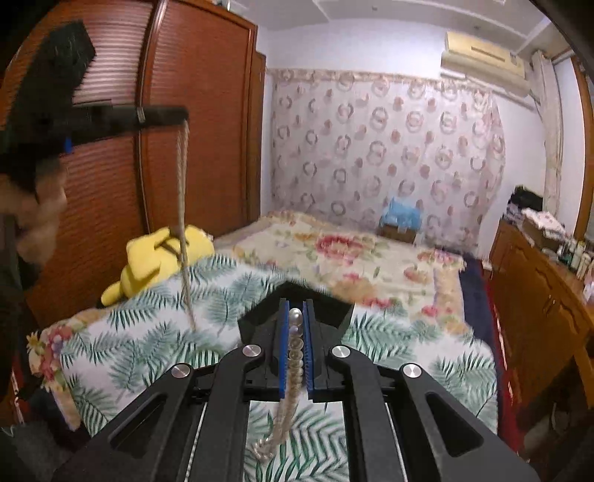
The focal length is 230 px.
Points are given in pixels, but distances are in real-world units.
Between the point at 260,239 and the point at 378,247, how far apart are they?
2.242 feet

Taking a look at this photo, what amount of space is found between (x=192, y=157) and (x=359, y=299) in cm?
101.7

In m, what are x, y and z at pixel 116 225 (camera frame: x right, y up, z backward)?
(-0.753, 0.105, -0.742)

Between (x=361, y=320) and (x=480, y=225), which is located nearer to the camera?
(x=361, y=320)

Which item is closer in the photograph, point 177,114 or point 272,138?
point 177,114

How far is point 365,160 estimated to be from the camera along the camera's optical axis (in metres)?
1.919

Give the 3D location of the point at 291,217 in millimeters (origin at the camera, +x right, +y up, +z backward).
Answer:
(-26, 229, -1556)

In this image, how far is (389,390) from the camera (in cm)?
6.3

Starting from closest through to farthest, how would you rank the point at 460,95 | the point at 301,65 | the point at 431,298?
the point at 431,298, the point at 460,95, the point at 301,65

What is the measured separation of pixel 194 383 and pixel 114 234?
1002 millimetres

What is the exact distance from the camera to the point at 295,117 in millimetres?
2012

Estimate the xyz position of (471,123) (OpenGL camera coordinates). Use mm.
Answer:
(1516, 1095, -1297)

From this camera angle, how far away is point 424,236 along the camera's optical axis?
1893 mm

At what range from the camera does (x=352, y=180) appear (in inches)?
80.28

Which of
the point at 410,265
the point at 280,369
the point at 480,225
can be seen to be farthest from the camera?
the point at 480,225

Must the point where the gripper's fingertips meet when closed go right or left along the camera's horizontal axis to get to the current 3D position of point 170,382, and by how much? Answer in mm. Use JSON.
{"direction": "left", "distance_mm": 41}

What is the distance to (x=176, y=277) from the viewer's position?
0.474m

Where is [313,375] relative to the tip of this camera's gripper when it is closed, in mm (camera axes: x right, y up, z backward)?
(5, -6, 59)

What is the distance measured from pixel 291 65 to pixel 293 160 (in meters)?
1.080

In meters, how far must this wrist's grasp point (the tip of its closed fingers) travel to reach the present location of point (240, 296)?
0.329

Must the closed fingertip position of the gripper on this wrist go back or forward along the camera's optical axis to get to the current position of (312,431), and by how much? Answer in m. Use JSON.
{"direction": "forward", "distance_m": 0.077}

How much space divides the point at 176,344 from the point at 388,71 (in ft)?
7.693

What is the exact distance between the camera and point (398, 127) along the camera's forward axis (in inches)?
65.17

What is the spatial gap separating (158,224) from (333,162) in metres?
1.666

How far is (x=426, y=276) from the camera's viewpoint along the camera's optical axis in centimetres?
102.7

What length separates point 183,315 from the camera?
371mm

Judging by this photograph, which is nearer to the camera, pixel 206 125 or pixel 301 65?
pixel 206 125
